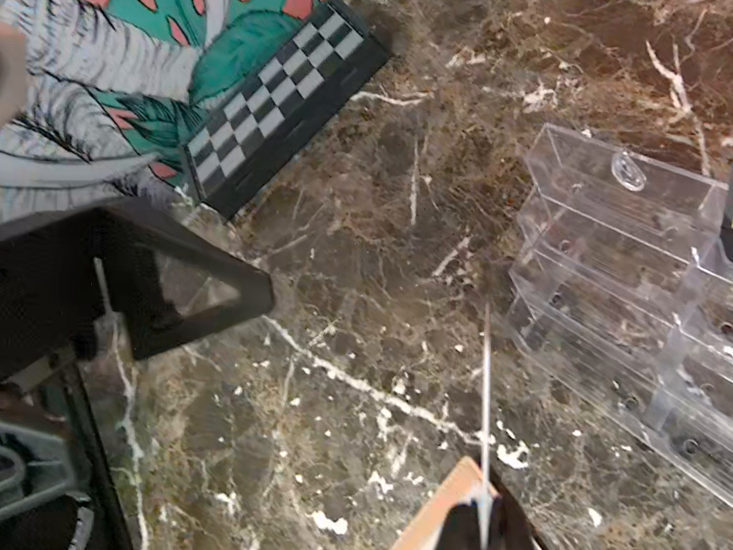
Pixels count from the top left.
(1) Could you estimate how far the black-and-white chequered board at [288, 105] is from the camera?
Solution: Somewhere near 59.4 cm.
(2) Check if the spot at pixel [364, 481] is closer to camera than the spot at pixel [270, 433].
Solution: Yes
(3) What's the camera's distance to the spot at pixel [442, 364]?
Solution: I'd estimate 39.8 cm.
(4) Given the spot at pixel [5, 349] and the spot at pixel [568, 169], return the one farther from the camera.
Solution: The spot at pixel [568, 169], I'd say.
